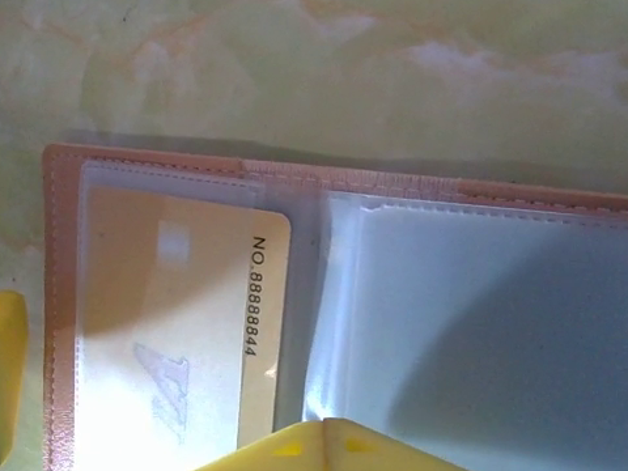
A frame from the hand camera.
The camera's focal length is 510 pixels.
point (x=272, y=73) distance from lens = 10.6 cm.
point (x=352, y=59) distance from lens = 9.9 cm.
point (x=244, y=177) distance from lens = 11.1 cm.
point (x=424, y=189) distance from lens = 9.6 cm.
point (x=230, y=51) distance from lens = 11.0 cm.
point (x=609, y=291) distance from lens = 8.4 cm.
